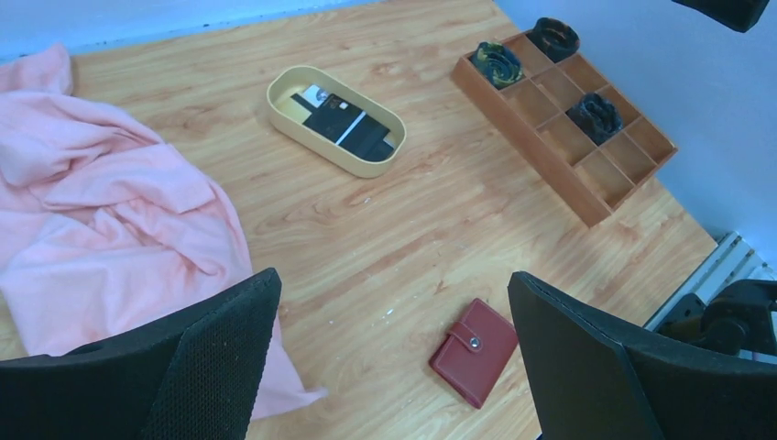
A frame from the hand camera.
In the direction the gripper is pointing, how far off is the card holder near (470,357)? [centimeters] 9.1
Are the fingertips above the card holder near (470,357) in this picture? yes
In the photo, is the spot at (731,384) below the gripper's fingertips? yes
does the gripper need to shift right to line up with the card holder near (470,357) yes
